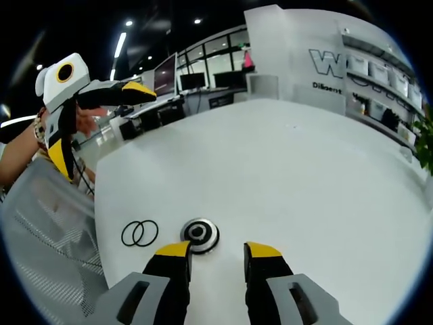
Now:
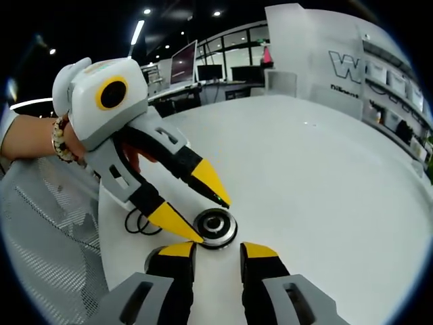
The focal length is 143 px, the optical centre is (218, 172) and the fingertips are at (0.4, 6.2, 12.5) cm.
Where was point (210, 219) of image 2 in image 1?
[194, 228]
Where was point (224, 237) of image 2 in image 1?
[207, 243]
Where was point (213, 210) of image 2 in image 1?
[196, 220]
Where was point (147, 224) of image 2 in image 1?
[142, 236]
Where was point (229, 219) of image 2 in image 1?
[211, 227]
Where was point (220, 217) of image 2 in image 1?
[202, 225]
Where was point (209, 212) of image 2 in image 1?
[193, 222]
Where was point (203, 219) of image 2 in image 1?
[188, 228]
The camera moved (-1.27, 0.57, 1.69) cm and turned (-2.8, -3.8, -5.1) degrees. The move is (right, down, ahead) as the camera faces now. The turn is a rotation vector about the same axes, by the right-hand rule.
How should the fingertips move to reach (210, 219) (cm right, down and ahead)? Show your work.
Same point in image 1: (194, 228)
Lens distortion: too large to triangulate
Depth by eye ≈ 13.3 cm
Right of the camera = (x − centre x) × depth / focal length = (210 − 218) × 13.3 / 143 = -0.7 cm
Down from the camera = (y − centre y) × depth / focal length = (219 − 172) × 13.3 / 143 = 4.4 cm
Offset = (right, down, depth) − fingertips = (-0.7, 4.4, 13.3) − (0.4, 6.2, 12.5) = (-1.1, -1.8, 0.8) cm
Between the fingers? maybe
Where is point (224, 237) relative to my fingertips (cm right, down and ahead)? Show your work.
Same point in image 1: (207, 243)
Lens distortion: too large to triangulate
Depth by eye ≈ 11.8 cm
Right of the camera ≈ 0.6 cm
Down from the camera ≈ 5.7 cm
Offset = (right, down, depth) − fingertips = (0.6, 5.7, 11.8) − (0.4, 6.2, 12.5) = (0.2, -0.5, -0.7) cm
Between the fingers? yes
